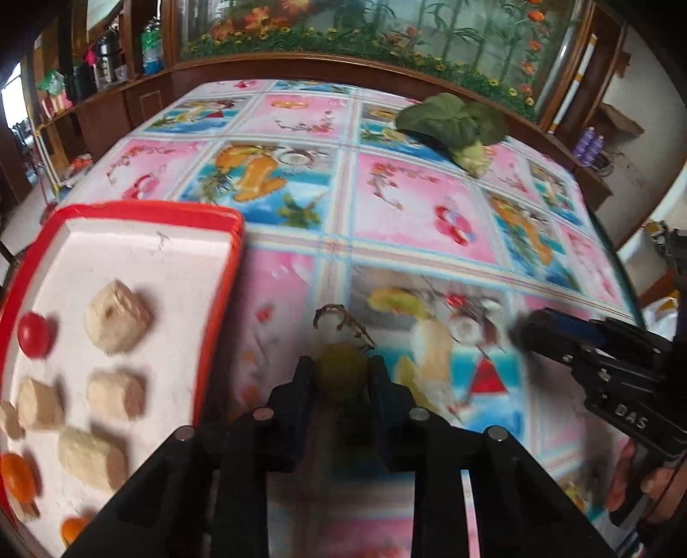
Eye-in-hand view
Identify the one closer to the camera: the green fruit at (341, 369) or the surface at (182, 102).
The green fruit at (341, 369) is closer.
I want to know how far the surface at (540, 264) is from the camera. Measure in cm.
I'd estimate 20.2 centimetres.
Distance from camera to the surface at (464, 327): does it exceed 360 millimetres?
No.
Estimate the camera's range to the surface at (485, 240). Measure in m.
Roughly 0.200 metres.
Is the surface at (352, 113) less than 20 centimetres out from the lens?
No.
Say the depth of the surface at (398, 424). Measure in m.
The camera is 0.070 metres from the surface at (398, 424).
